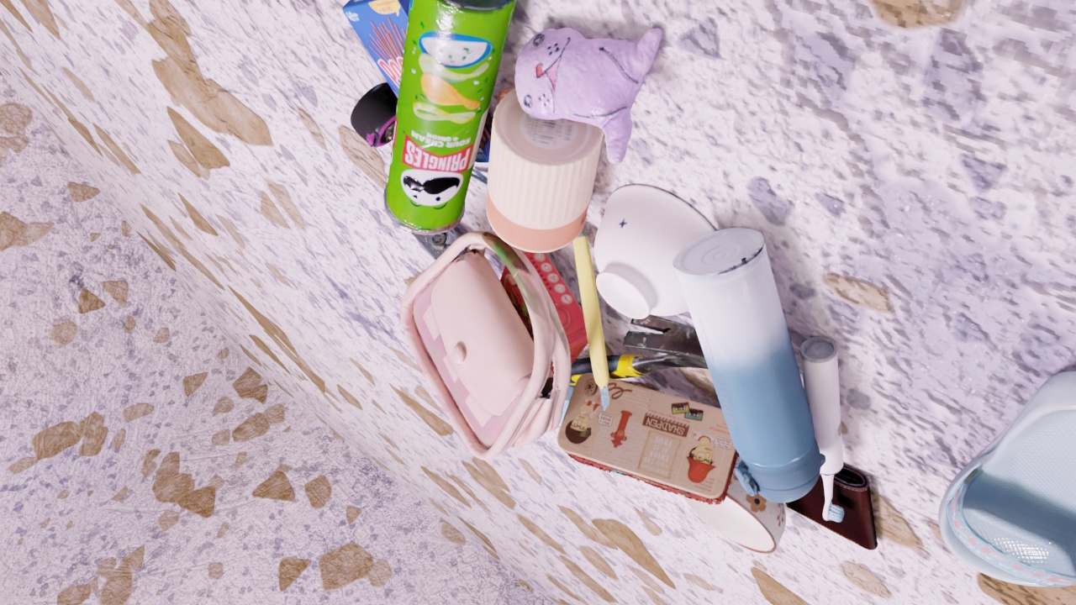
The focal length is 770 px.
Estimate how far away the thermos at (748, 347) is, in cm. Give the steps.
Opposite edges: (712, 231), (800, 498)
Actual size parallel to the image plane ≈ 20.9 cm
Apparent size = √((800 − 712)² + (498 − 231)²) = 281 px
Depth = focal length × actual size ÷ apparent size = 770 × 20.9 ÷ 281 = 57.3 cm
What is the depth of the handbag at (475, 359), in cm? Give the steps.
Opposite edges: (444, 250), (538, 439)
Actual size parallel to the image plane ≈ 19.6 cm
Apparent size = √((538 − 444)² + (439 − 250)²) = 211 px
Depth = focal length × actual size ÷ apparent size = 770 × 19.6 ÷ 211 = 71.5 cm
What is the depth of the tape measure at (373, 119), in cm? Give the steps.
Opposite edges: (376, 85), (376, 147)
Actual size parallel to the image plane ≈ 5.8 cm
Apparent size = 147 − 85 = 62 px
Depth = focal length × actual size ÷ apparent size = 770 × 5.8 ÷ 62 = 72.0 cm
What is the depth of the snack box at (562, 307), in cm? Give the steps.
Opposite edges: (524, 253), (585, 348)
Actual size parallel to the image plane ≈ 11.3 cm
Apparent size = √((585 − 524)² + (348 − 253)²) = 113 px
Depth = focal length × actual size ÷ apparent size = 770 × 11.3 ÷ 113 = 77.0 cm
